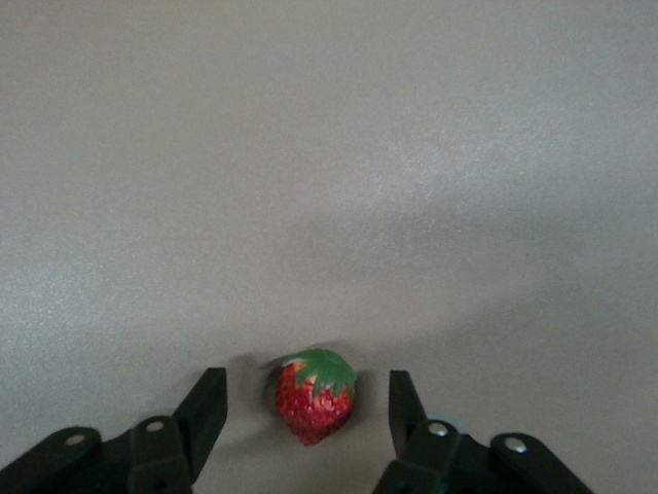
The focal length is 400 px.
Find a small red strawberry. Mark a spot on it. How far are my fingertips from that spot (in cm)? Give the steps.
Where the fingertips would meet: at (307, 402), depth ≈ 16.4 cm
Small red strawberry: at (316, 380), depth ≈ 14.5 cm
Forward = object depth - fingertip depth = 14.5 - 16.4 = -1.9 cm
Right of the fingertips ≈ 0.4 cm
Down from the fingertips ≈ -1.6 cm
Distance = √(forward² + right² + down²) = √((-1.9)² + 0.4² + (-1.6)²) = 2.5 cm
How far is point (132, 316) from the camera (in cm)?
16.0
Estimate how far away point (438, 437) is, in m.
0.109
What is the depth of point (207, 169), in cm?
16.7
